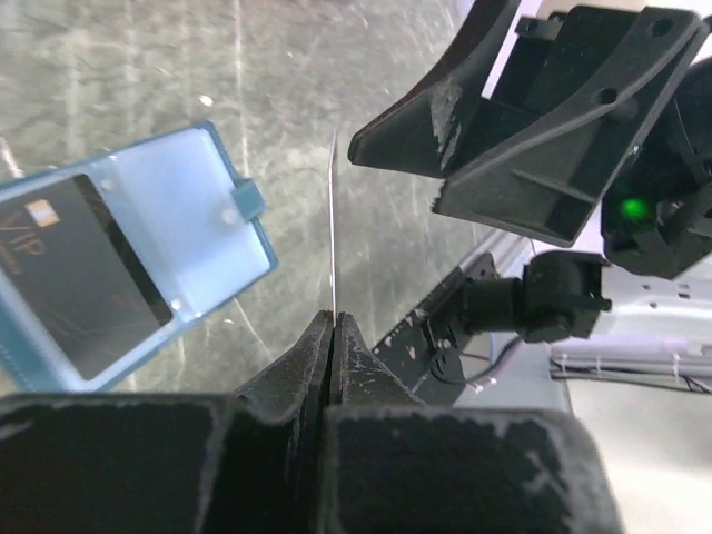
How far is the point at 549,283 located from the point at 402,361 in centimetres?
16.3

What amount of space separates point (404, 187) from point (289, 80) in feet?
0.542

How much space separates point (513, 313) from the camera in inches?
18.18

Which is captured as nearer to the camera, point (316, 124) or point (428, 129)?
point (428, 129)

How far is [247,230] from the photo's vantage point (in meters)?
0.280

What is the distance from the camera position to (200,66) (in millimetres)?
276

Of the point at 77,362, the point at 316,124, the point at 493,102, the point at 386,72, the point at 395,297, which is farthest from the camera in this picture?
the point at 386,72

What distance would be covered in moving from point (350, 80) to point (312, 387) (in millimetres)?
370

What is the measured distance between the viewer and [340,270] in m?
0.363

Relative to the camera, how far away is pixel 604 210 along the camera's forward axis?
296 millimetres

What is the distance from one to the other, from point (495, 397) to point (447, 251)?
21.9cm

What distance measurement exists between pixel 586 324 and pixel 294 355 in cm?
38.7

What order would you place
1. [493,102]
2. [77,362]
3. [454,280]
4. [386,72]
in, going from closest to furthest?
1. [77,362]
2. [493,102]
3. [386,72]
4. [454,280]

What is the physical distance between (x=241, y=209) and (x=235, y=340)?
3.29 inches

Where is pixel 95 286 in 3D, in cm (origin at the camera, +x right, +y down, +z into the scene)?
(-12.5, 0.8, 20.7)

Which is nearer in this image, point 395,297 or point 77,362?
point 77,362

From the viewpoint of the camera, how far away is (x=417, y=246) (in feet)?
1.513

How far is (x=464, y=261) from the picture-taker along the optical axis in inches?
21.41

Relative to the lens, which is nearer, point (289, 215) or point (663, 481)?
point (289, 215)

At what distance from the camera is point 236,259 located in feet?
0.894

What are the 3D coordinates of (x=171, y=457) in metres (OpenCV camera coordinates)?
(-0.013, 0.013, 0.031)

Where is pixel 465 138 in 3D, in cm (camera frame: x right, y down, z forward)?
(6.2, -7.4, 24.6)

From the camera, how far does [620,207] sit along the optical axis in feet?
0.939
